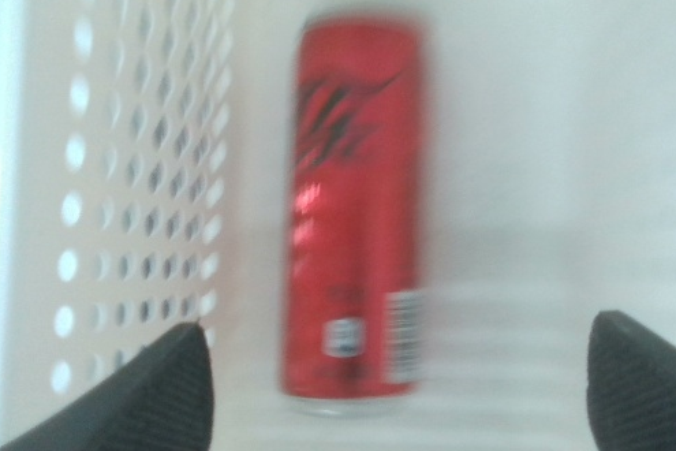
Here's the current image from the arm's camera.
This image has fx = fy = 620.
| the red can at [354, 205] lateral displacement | Left: 1.3 cm. |
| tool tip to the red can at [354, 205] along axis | 9.4 cm. |
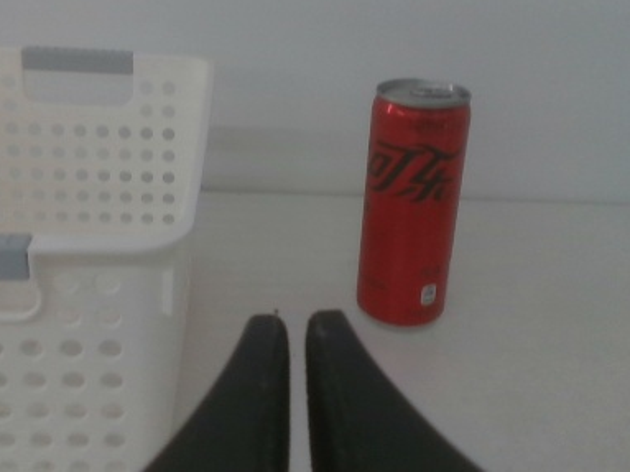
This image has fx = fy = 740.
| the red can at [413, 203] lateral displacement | Right: 7.3 cm. |
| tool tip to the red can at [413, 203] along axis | 28.7 cm. |
